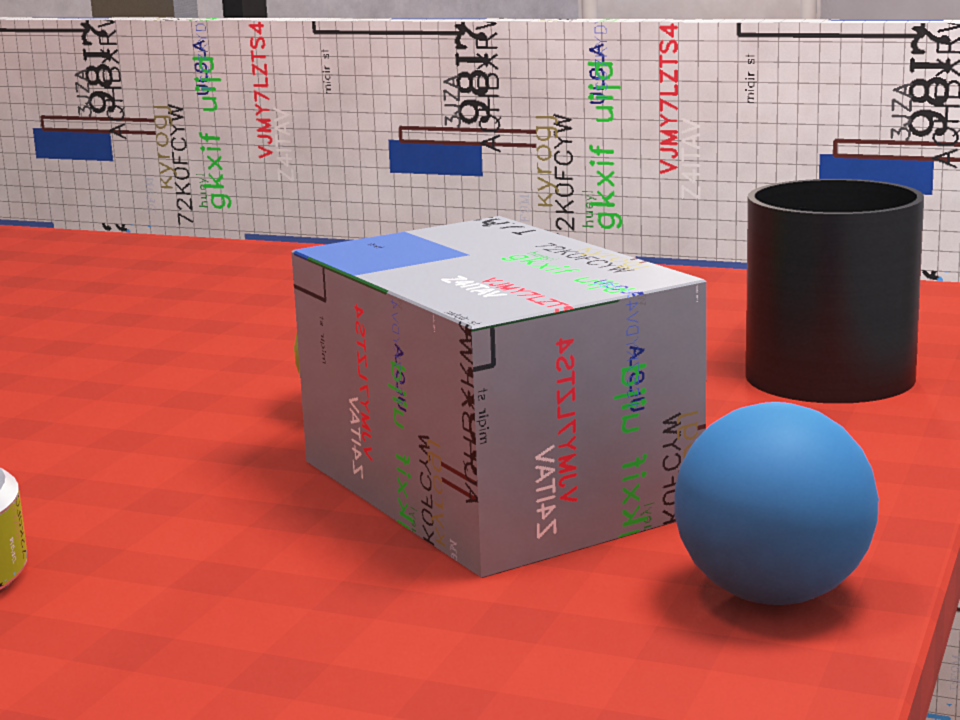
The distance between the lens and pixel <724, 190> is 47 inches.
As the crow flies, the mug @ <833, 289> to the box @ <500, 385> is 9 inches.
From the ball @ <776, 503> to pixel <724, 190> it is 28 inches.
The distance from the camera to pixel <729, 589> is 21 inches.
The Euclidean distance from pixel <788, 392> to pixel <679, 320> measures 7 inches.
